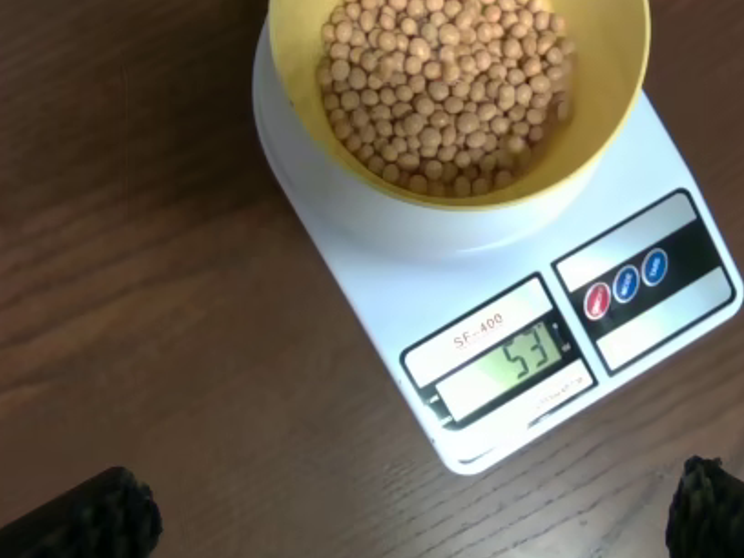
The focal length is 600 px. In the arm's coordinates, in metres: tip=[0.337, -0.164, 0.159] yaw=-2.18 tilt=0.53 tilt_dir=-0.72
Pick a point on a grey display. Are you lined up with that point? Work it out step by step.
Grey display: at (504, 360)
Going straight down, the gripper lands at: (389, 399)
Error right in the image ≈ 0.046 m
Error up in the image ≈ 0.019 m
Image right, in the arm's axes = (cos(yaw), sin(yaw)) = (cos(-2.18), sin(-2.18)) = (-0.572, -0.820)
Image up, in the arm's axes = (-sin(yaw), cos(yaw)) = (0.820, -0.572)
Move = error right × image right + error up × image up = 0.046 × (-0.572, -0.820) + 0.019 × (0.820, -0.572) = (-0.011, -0.049) m
Goal = tip + move = (0.337, -0.164) + (-0.011, -0.049) = (0.326, -0.213) m
Length of the move = √((-0.011)² + (-0.049)²) = 0.050 m
Lined up (within 0.02 m)? 0.050 ≥ 0.02, so no
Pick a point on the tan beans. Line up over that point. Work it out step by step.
Tan beans: at (440, 66)
Going straight down, the gripper lands at: (389, 399)
Error right in the image ≈ 0.015 m
Error up in the image ≈ 0.127 m
Image right, in the arm's axes = (cos(yaw), sin(yaw)) = (cos(-2.18), sin(-2.18)) = (-0.572, -0.820)
Image up, in the arm's axes = (-sin(yaw), cos(yaw)) = (0.820, -0.572)
Move = error right × image right + error up × image up = 0.015 × (-0.572, -0.820) + 0.127 × (0.820, -0.572) = (0.096, -0.085) m
Goal = tip + move = (0.337, -0.164) + (0.096, -0.085) = (0.433, -0.249) m
Length of the move = √(0.096² + (-0.085)²) = 0.128 m
Already lined up (within 0.02 m)? 0.128 ≥ 0.02, so no
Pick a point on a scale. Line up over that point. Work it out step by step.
Scale: at (374, 294)
Going straight down, the gripper lands at: (389, 399)
Error right in the image ≈ -0.007 m
Error up in the image ≈ 0.045 m
Image right, in the arm's axes = (cos(yaw), sin(yaw)) = (cos(-2.18), sin(-2.18)) = (-0.572, -0.820)
Image up, in the arm's axes = (-sin(yaw), cos(yaw)) = (0.820, -0.572)
Move = error right × image right + error up × image up = -0.007 × (-0.572, -0.820) + 0.045 × (0.820, -0.572) = (0.041, -0.020) m
Goal = tip + move = (0.337, -0.164) + (0.041, -0.020) = (0.378, -0.184) m
Length of the move = √(0.041² + (-0.020)²) = 0.046 m
Already lined up (within 0.02 m)? 0.046 ≥ 0.02, so no
